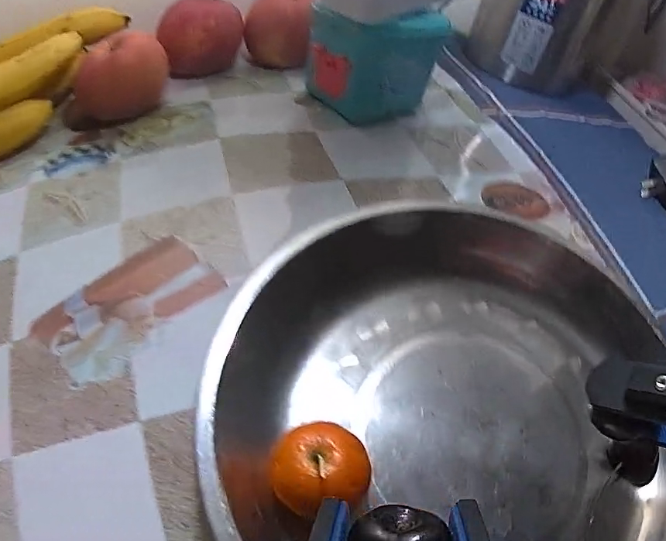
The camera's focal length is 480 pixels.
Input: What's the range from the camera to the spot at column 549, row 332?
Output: 241 millimeters
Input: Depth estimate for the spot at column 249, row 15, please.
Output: 373 millimeters
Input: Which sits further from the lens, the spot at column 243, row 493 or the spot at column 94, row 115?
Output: the spot at column 94, row 115
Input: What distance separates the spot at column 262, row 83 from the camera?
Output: 378 millimeters
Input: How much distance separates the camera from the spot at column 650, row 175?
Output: 362 millimeters
